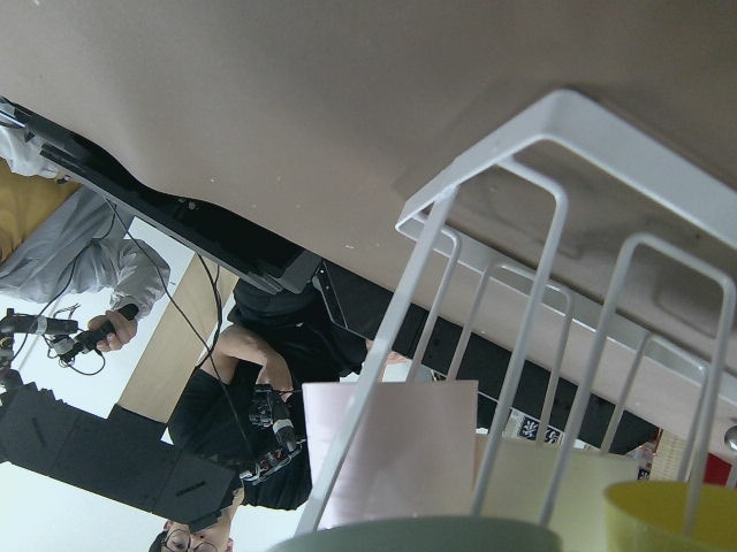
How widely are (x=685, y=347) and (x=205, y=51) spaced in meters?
0.270

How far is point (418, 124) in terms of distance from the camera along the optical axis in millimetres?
184

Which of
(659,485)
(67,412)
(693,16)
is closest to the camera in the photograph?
(693,16)

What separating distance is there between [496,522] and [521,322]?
243 mm

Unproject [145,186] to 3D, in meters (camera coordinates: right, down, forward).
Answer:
(-0.190, -0.079, 0.456)

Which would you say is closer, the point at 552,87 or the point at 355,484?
the point at 552,87

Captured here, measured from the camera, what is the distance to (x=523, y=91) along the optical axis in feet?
0.475

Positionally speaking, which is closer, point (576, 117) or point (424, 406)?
point (576, 117)

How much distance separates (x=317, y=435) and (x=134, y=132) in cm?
23.6

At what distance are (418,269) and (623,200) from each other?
70mm

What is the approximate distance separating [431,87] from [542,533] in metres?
0.135

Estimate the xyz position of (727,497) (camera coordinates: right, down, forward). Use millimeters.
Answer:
(118, 72, 175)

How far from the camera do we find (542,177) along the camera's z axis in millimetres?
160

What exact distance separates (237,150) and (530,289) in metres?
0.171

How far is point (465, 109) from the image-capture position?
164 millimetres

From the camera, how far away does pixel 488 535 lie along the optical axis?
0.498ft

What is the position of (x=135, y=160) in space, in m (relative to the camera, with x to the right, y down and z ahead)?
(-0.170, -0.087, 0.390)

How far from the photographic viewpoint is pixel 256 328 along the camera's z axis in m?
1.504

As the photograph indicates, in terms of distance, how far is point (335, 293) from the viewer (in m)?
0.477

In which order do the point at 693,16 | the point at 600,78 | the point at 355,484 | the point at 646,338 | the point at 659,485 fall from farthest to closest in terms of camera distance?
the point at 646,338 → the point at 355,484 → the point at 659,485 → the point at 600,78 → the point at 693,16

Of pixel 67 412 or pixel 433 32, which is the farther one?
pixel 67 412

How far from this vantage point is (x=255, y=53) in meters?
0.186

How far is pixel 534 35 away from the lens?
0.124 m
